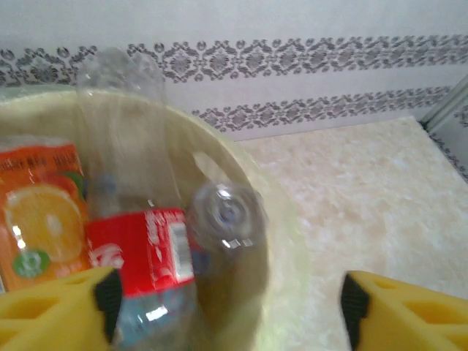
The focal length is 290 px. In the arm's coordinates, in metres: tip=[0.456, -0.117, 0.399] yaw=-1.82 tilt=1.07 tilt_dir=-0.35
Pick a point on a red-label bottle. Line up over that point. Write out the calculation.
Red-label bottle: pixel (142, 253)
Going straight down, the gripper lands: below the image
Gap right in the image ≈ -0.038 m
Gap up in the image ≈ 0.031 m
Image right, in the arm's axes = (cos(yaw), sin(yaw)) = (cos(-1.82), sin(-1.82)) = (-0.247, -0.969)
Image up, in the arm's axes = (-sin(yaw), cos(yaw)) = (0.969, -0.247)
Move = gap right × image right + gap up × image up = -0.038 × (-0.247, -0.969) + 0.031 × (0.969, -0.247) = (0.039, 0.029) m
Target = tip + move = (0.456, -0.117) + (0.039, 0.029) = (0.495, -0.088) m
Distance to move = √(0.039² + 0.029²) = 0.049 m
Lined up before the move (within 0.02 m)? 0.049 ≥ 0.02, so no
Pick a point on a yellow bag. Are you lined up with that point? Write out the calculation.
Yellow bag: pixel (281, 248)
Going straight down, the gripper lands: below the image
Gap right in the image ≈ 0.049 m
Gap up in the image ≈ 0.044 m
Image right, in the arm's axes = (cos(yaw), sin(yaw)) = (cos(-1.82), sin(-1.82)) = (-0.247, -0.969)
Image up, in the arm's axes = (-sin(yaw), cos(yaw)) = (0.969, -0.247)
Move = gap right × image right + gap up × image up = 0.049 × (-0.247, -0.969) + 0.044 × (0.969, -0.247) = (0.031, -0.058) m
Target = tip + move = (0.456, -0.117) + (0.031, -0.058) = (0.487, -0.175) m
Distance to move = √(0.031² + (-0.058)²) = 0.066 m
Lined up (within 0.02 m)? 0.066 ≥ 0.02, so no
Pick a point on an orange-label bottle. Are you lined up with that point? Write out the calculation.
Orange-label bottle: pixel (39, 227)
Going straight down, the gripper lands: below the image
Gap right in the image ≈ -0.094 m
Gap up in the image ≈ 0.040 m
Image right, in the arm's axes = (cos(yaw), sin(yaw)) = (cos(-1.82), sin(-1.82)) = (-0.247, -0.969)
Image up, in the arm's axes = (-sin(yaw), cos(yaw)) = (0.969, -0.247)
Move = gap right × image right + gap up × image up = -0.094 × (-0.247, -0.969) + 0.040 × (0.969, -0.247) = (0.062, 0.081) m
Target = tip + move = (0.456, -0.117) + (0.062, 0.081) = (0.518, -0.036) m
Distance to move = √(0.062² + 0.081²) = 0.102 m
Lined up (within 0.02 m)? 0.102 ≥ 0.02, so no
